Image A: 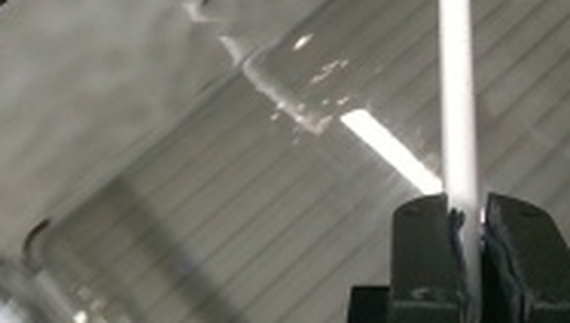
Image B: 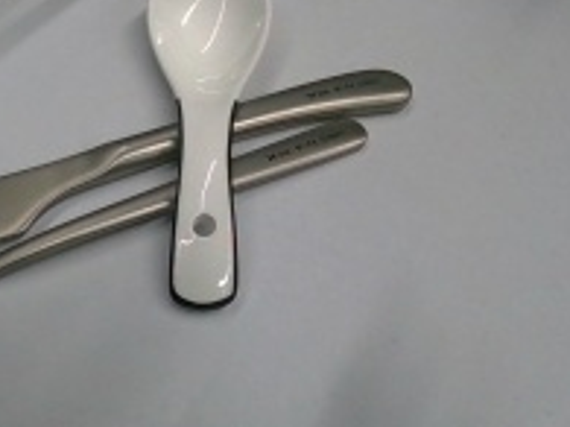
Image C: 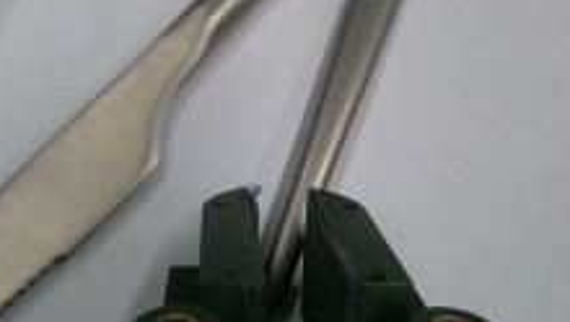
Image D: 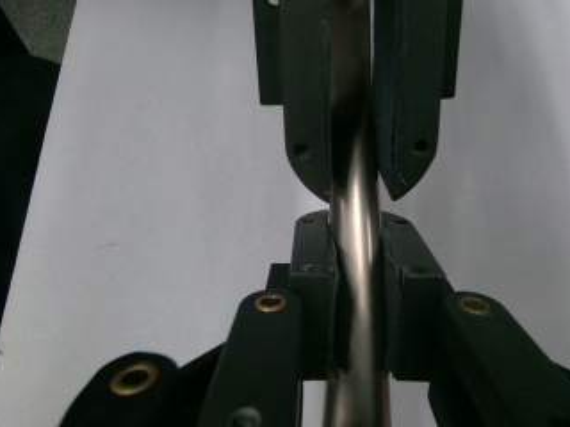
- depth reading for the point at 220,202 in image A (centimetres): 22.0
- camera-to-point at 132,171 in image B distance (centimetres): 18.7
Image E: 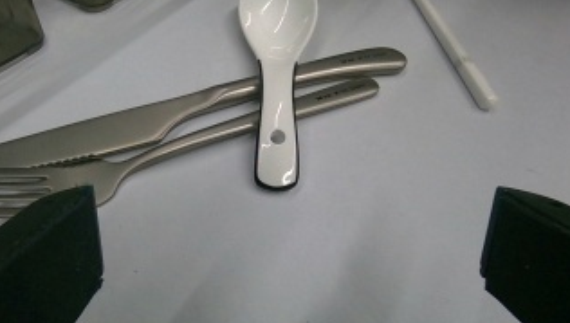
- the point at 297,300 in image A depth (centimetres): 19.9
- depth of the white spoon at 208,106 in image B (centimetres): 19.3
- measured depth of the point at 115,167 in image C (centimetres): 11.6
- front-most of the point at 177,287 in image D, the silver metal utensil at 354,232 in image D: silver metal utensil at 354,232 in image D
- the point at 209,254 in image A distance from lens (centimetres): 21.3
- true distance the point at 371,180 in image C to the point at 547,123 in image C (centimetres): 4.4
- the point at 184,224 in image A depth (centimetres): 22.0
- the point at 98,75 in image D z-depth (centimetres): 16.3
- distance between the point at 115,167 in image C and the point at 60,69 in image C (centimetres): 3.1
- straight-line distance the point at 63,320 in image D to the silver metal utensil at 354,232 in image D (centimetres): 10.5
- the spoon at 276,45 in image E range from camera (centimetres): 19.8
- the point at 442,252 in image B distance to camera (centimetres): 18.9
